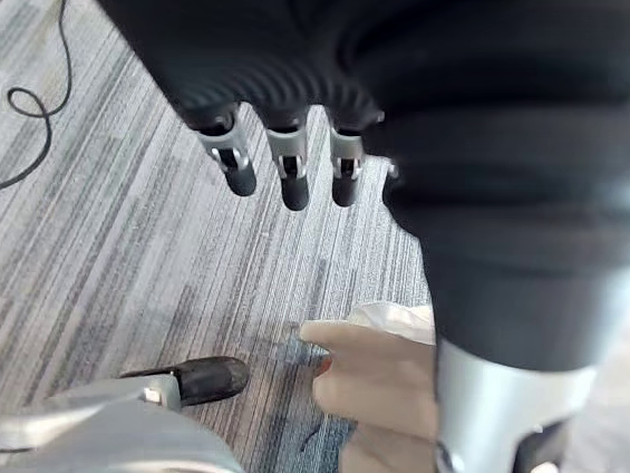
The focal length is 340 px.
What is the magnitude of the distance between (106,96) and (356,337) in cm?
57.3

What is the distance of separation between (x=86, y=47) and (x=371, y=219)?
0.59m

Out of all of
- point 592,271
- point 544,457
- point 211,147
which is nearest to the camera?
point 592,271

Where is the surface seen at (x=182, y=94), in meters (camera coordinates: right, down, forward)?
(-0.034, -0.036, 0.090)

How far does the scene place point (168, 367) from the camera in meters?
0.50

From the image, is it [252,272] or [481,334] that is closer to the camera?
[481,334]

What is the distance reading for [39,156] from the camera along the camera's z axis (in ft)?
1.79

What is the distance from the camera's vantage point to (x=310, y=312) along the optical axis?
1.961ft

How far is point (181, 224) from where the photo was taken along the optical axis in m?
0.57

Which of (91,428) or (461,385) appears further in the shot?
(91,428)

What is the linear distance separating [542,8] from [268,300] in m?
0.57

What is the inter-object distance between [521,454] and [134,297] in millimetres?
560

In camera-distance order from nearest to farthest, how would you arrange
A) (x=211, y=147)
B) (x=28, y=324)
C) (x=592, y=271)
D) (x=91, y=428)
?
(x=592, y=271) < (x=211, y=147) < (x=91, y=428) < (x=28, y=324)

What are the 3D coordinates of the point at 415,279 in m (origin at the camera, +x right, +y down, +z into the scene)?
(0.208, 0.090, 0.685)

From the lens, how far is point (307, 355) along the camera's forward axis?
57.5 centimetres

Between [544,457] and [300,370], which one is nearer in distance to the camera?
[544,457]

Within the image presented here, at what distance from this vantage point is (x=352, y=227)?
0.67 metres

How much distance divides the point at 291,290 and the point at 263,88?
534 millimetres

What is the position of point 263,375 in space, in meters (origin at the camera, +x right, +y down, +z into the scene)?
(-0.083, 0.226, 0.546)

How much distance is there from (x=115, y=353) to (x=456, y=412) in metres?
0.55

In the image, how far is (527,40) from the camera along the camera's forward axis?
0.132 feet

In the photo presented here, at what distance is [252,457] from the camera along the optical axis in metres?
0.51

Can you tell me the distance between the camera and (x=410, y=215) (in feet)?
0.20
